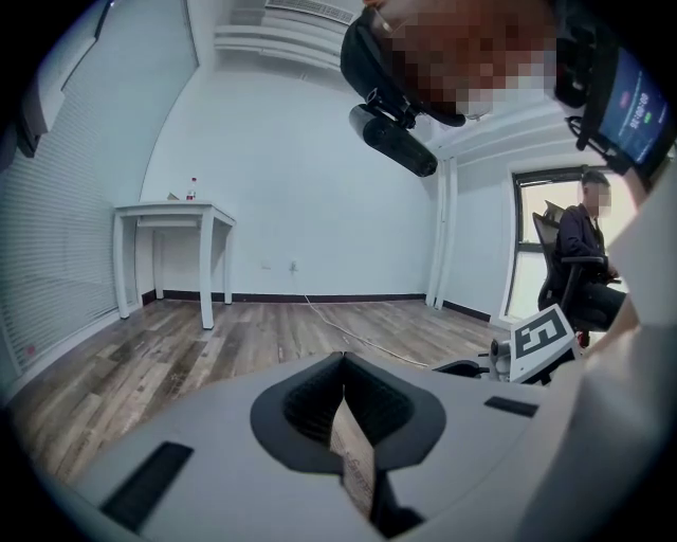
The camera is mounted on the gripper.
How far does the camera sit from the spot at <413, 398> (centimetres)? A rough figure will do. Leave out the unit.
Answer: 6
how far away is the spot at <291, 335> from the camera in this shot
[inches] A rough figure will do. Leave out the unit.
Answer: 37
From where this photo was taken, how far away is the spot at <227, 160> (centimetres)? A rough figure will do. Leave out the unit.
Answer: 108
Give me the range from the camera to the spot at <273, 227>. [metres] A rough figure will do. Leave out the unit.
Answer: 1.37
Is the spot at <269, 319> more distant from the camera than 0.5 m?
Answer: Yes.
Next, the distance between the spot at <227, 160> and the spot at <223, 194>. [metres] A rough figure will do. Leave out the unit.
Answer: 0.33
